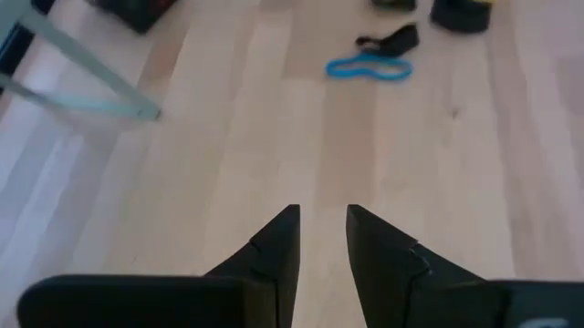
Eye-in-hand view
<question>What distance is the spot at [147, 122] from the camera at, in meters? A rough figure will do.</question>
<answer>0.33</answer>
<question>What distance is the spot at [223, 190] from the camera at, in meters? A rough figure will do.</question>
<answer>0.27</answer>
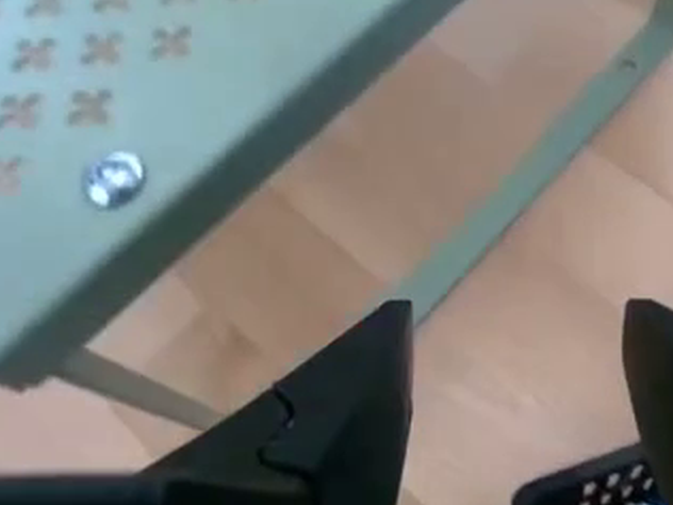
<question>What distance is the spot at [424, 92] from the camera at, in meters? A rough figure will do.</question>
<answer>0.28</answer>
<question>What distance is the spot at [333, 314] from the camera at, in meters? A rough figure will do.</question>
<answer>0.26</answer>
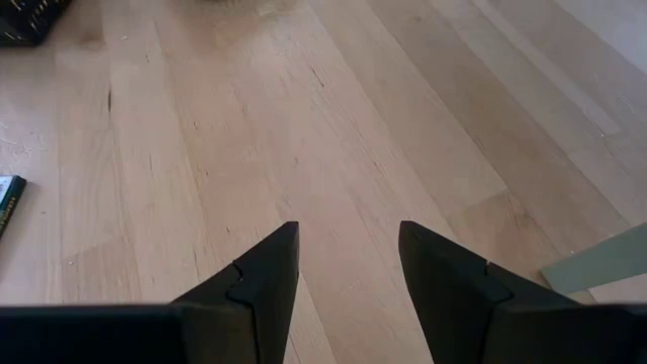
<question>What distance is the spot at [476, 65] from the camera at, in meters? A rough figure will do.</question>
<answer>0.26</answer>
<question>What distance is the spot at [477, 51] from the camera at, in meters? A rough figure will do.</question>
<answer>0.26</answer>
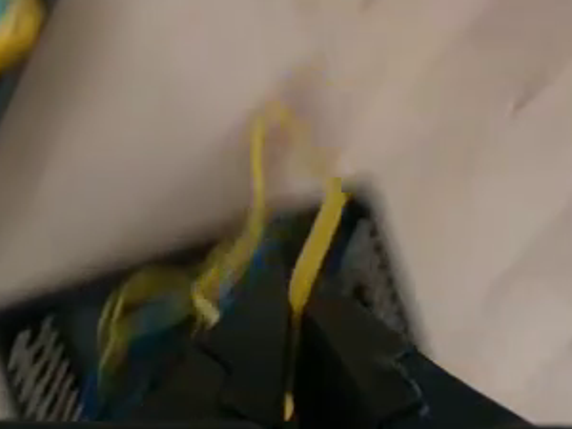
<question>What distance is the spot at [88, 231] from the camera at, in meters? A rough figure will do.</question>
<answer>0.28</answer>
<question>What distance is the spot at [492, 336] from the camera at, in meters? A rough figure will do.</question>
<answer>0.31</answer>
